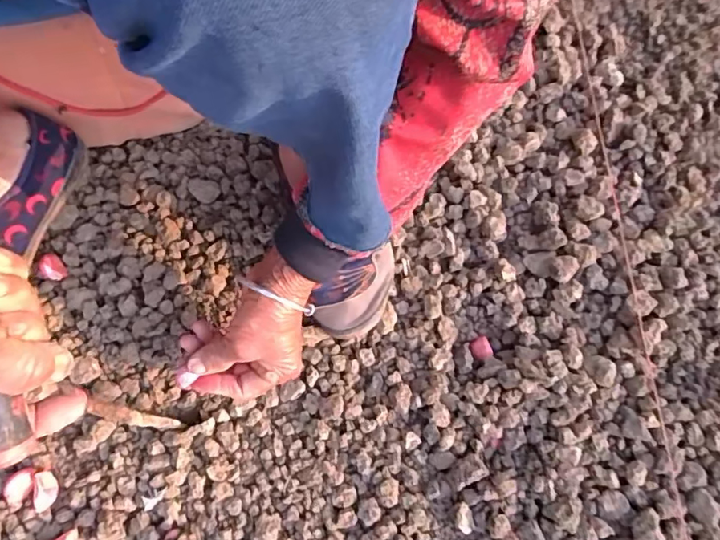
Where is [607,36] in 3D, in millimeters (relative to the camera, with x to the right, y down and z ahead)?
(274, -261, 642)

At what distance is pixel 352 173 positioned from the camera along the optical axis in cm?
22.2

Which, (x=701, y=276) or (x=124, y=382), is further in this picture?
(x=701, y=276)

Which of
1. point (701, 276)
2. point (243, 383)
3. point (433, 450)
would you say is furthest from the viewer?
point (701, 276)

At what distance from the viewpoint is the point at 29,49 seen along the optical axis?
0.430 meters

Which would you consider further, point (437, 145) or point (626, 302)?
point (626, 302)

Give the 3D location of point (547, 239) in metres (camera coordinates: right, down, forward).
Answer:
(0.176, -0.028, 0.535)

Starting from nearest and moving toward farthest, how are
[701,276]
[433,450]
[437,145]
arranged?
[437,145] → [433,450] → [701,276]

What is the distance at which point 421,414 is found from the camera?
0.490 metres

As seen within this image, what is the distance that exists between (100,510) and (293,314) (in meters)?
0.237

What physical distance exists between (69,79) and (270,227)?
223 mm

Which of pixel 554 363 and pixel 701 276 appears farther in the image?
pixel 701 276

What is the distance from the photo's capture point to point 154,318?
49.4 cm

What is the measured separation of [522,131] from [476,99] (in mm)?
270

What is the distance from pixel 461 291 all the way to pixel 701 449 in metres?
0.246

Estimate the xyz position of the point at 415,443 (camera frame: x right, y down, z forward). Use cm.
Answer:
(4.6, 15.3, 47.3)

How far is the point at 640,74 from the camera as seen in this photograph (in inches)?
24.99

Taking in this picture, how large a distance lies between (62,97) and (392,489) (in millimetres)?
457

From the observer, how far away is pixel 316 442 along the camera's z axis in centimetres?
46.8

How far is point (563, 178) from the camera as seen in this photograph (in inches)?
22.53

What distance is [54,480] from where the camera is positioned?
16.98 inches

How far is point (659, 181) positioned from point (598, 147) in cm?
6.9

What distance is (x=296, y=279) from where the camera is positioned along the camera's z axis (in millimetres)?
398
